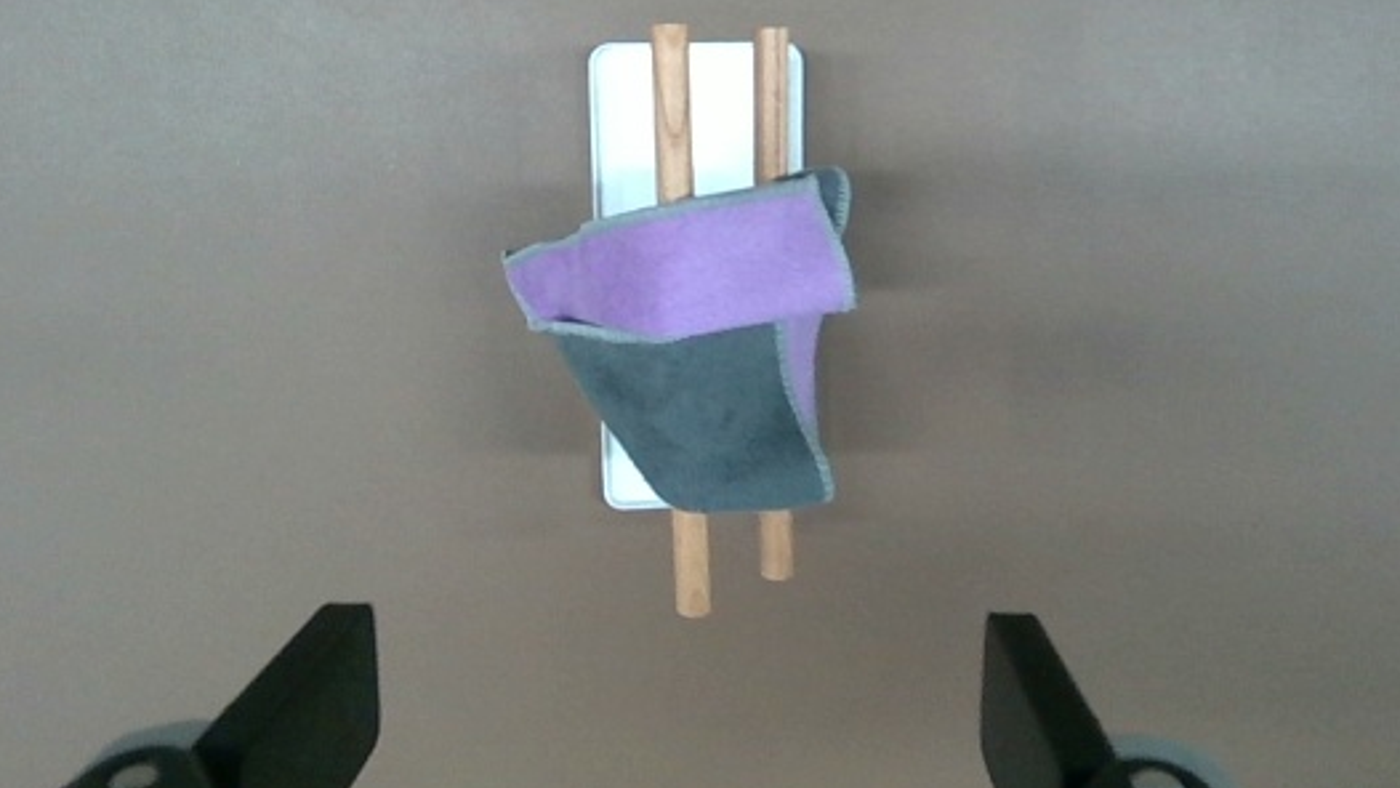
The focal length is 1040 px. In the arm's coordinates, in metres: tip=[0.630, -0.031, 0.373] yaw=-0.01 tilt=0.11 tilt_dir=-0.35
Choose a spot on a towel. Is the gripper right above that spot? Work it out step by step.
Towel: pixel (688, 355)
Going straight down, the gripper lands at: (657, 365)
Gap right in the picture ≈ 0.012 m
Gap up in the picture ≈ 0.004 m
Picture right, in the arm's axes = (cos(yaw), sin(yaw)) = (cos(-0.01), sin(-0.01)) = (1.000, -0.010)
Picture up, in the arm's axes = (-sin(yaw), cos(yaw)) = (0.010, 1.000)
Move = gap right × picture right + gap up × picture up = 0.012 × (1.000, -0.010) + 0.004 × (0.010, 1.000) = (0.012, 0.004) m
Goal = tip + move = (0.630, -0.031) + (0.012, 0.004) = (0.642, -0.027) m
Distance to move = √(0.012² + 0.004²) = 0.013 m
Lined up (within 0.02 m)? 0.013 < 0.02, so yes
